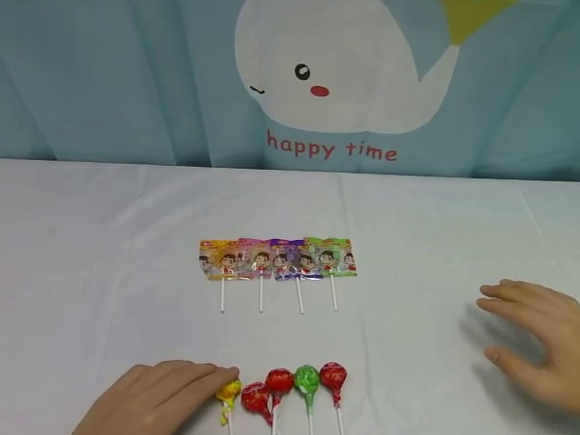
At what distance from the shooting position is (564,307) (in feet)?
1.338

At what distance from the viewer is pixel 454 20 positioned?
45.4cm

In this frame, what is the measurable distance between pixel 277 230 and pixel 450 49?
30.9 cm

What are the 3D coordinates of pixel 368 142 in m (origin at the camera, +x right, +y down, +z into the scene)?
(0.108, -0.114, 0.614)

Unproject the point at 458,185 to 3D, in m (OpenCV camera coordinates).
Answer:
(0.251, -0.053, 0.654)

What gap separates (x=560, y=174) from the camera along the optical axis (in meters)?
0.692

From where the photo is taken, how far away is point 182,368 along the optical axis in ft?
1.383

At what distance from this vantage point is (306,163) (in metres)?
0.652

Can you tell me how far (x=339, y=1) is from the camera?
0.457 metres

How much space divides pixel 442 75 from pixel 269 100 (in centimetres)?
21.3

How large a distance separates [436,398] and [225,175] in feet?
1.369

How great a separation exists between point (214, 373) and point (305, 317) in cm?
12.5

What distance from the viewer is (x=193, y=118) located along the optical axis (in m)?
0.598

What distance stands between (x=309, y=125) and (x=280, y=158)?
79mm

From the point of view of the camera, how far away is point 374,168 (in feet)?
2.156

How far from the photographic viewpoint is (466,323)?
1.636 feet

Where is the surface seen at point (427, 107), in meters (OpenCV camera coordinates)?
(0.171, -0.151, 0.551)
